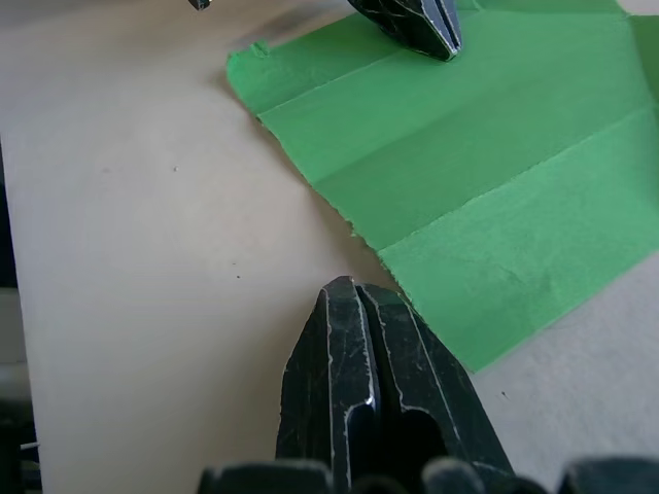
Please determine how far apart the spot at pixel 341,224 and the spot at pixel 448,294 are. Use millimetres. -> Just about 37 mm.
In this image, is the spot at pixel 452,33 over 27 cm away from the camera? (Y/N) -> N.
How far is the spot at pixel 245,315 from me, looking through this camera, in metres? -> Roughly 0.107 m from the viewpoint.
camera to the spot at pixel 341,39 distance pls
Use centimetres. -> Estimated at 16.3 cm.
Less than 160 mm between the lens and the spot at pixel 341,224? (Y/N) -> Y.
